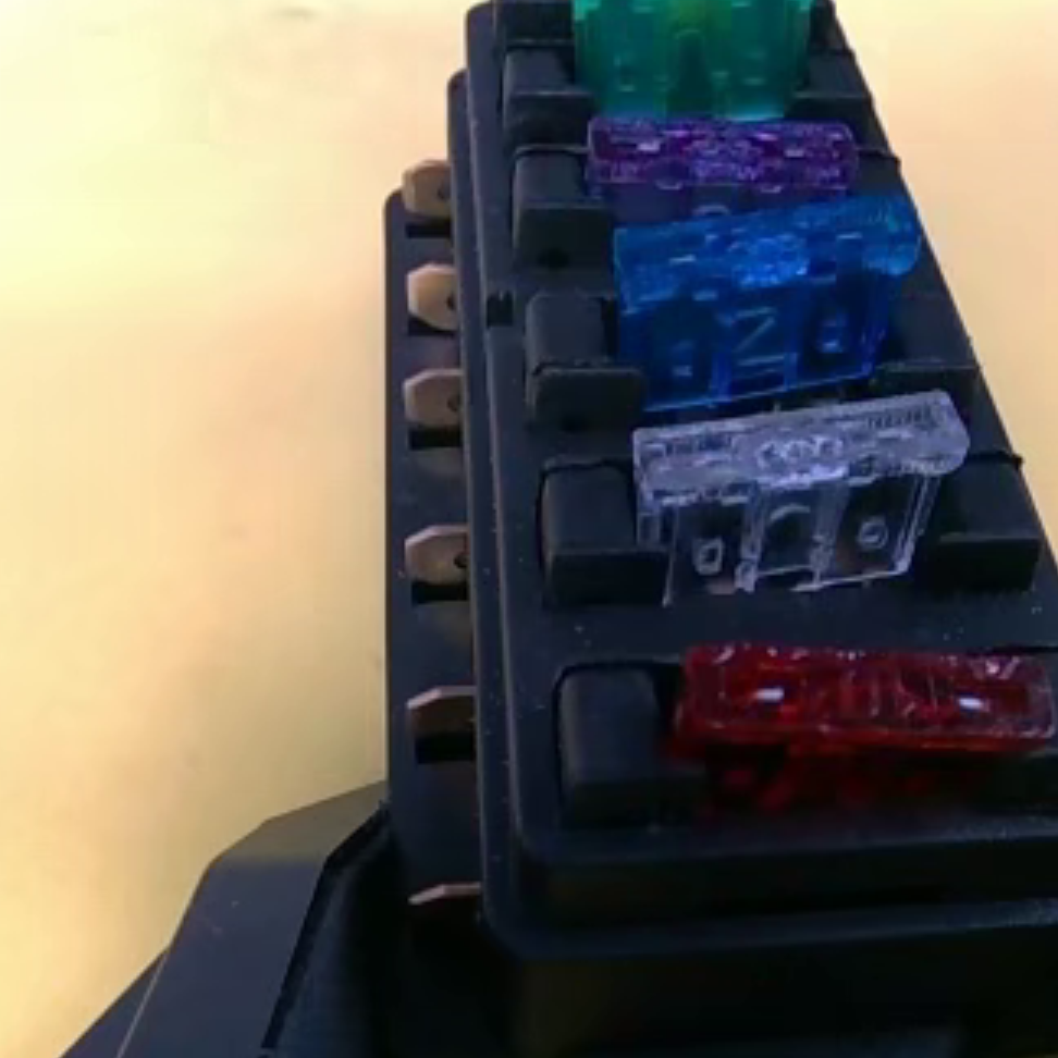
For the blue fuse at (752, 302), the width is 1.3 centimetres.
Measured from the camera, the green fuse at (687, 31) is 11.7 centimetres away.
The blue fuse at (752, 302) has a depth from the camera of 9.2 centimetres.
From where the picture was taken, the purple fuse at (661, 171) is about 10.6 centimetres away.
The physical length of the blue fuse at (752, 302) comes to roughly 2.1 centimetres.
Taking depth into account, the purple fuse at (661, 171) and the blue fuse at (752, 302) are 2.1 centimetres apart.
